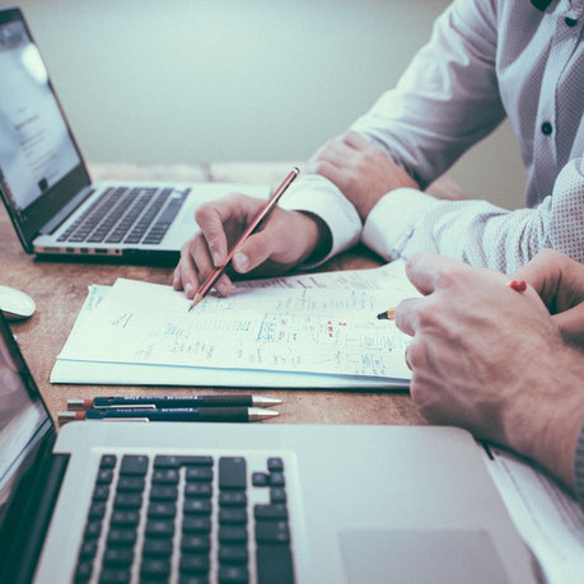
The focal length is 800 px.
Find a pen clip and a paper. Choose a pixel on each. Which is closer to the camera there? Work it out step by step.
Pen clip: pixel (127, 406), depth ≈ 52.8 cm
Paper: pixel (247, 332), depth ≈ 60.0 cm
Depths: 52.8 < 60.0
Answer: pen clip
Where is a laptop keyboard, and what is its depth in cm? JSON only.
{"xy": [126, 216], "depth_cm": 78.8}
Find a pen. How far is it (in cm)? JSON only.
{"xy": [171, 415], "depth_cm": 51.9}
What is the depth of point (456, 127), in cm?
91.4
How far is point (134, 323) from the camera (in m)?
0.608
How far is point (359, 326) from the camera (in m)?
0.611
